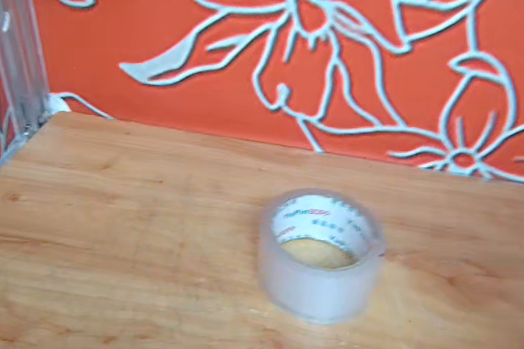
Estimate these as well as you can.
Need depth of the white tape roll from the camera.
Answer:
319 mm
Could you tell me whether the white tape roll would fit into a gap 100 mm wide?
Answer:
yes
